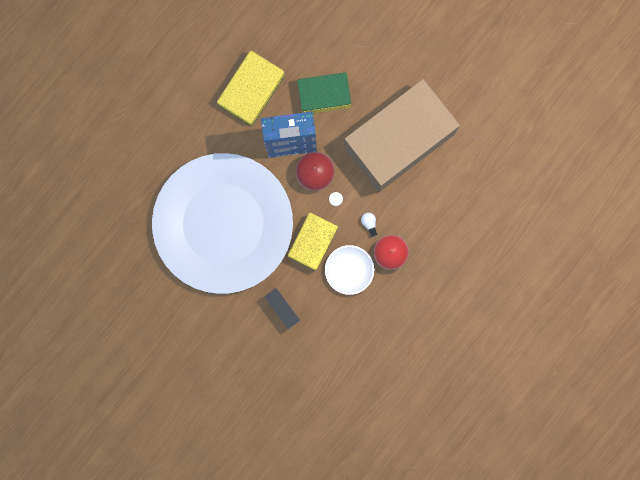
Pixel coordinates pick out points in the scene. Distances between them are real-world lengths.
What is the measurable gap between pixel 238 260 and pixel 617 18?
2.671 feet

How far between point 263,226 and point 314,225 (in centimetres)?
9.7

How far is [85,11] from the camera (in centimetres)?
214.5

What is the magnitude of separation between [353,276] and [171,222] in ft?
1.110

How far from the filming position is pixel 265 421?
207.7 centimetres

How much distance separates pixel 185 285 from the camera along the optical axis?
6.889 ft

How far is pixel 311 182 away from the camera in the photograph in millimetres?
2059

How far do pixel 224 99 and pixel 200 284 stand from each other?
33.2cm

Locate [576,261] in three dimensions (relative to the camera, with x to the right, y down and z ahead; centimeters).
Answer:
(45.7, 3.8, 209.8)

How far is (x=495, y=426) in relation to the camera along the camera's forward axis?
207.3cm

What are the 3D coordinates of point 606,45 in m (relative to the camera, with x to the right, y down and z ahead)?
(0.519, -0.352, 2.132)

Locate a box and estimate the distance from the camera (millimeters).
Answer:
(401,135), 2027 millimeters

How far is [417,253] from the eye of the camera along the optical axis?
2101 mm

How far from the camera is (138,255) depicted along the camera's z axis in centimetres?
210.5

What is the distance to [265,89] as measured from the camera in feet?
6.884
